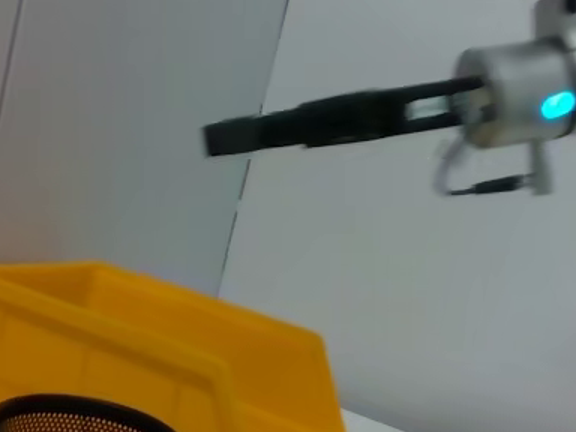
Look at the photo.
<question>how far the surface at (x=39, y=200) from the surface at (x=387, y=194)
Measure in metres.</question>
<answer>I get 0.388 metres.</answer>
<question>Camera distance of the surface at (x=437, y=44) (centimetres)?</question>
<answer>It's 88.2 centimetres away.</answer>
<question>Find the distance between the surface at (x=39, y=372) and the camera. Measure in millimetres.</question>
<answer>Estimated at 515 millimetres.</answer>
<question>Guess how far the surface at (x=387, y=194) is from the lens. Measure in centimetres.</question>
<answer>About 89.7 centimetres from the camera.</answer>
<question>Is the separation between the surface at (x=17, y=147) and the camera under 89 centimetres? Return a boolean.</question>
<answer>True</answer>
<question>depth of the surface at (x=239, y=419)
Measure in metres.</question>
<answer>It's roughly 0.468 metres from the lens.</answer>
